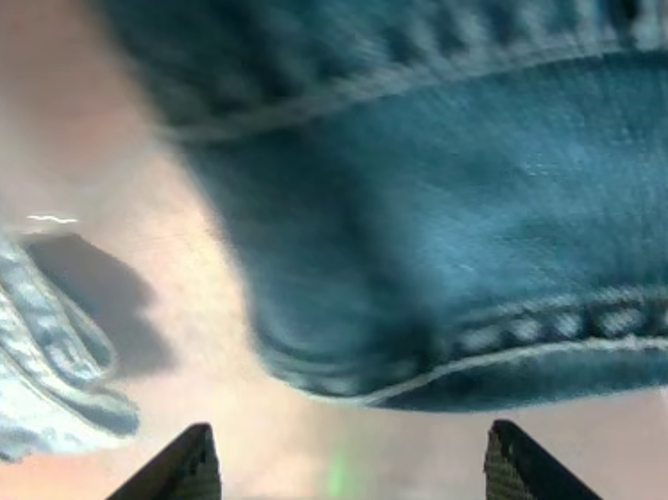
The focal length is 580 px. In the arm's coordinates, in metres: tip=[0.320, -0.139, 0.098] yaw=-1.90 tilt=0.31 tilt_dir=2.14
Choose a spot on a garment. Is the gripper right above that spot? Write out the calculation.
Garment: pixel (547, 138)
Where the gripper would land: (423, 143)
Offset right in the image ~ 0.034 m
Offset up in the image ~ 0.005 m
Image right, in the arm's axes = (cos(yaw), sin(yaw)) = (cos(-1.90), sin(-1.90)) = (-0.323, -0.946)
Image up, in the arm's axes = (-sin(yaw), cos(yaw)) = (0.946, -0.323)
Move = offset right * image right + offset up * image up = 0.034 * (-0.323, -0.946) + 0.005 * (0.946, -0.323) = (-0.006, -0.034) m
New position = tip + move = (0.320, -0.139) + (-0.006, -0.034) = (0.314, -0.173) m
Length of the move = sqrt((-0.006)**2 + (-0.034)**2) = 0.035 m
Lined up (within 0.02 m)? 0.035 >= 0.02, so no
